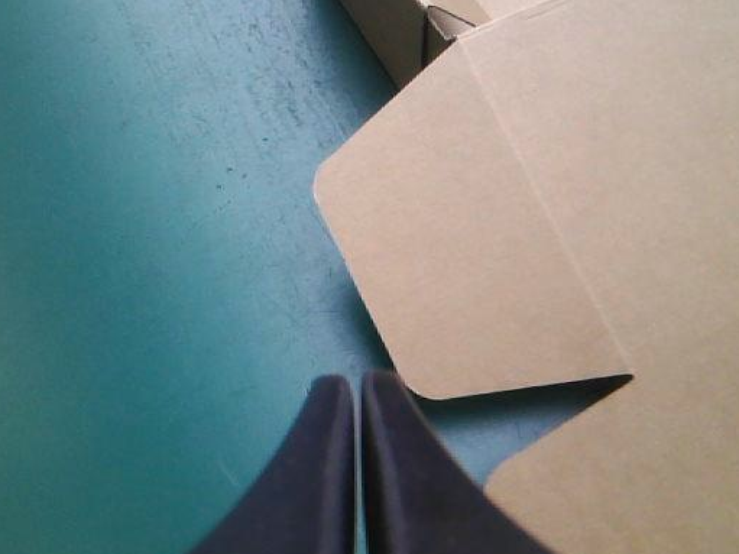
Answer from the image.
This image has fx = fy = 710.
- estimated 3D distance, pixel (729,33) to pixel (359,437): 12.7 in
- pixel (248,87) z distance from camera: 17.9 in
- pixel (23,52) camera depth: 18.5 in
- camera depth of pixel (148,236): 16.3 in
- distance from pixel (214,300) to pixel (248,87): 5.8 in
- 3D distance between pixel (62,326) and pixel (23,52): 8.0 in
- sensor-to-pixel (62,326) distance: 15.5 in
- camera range to pixel (729,33): 13.4 in
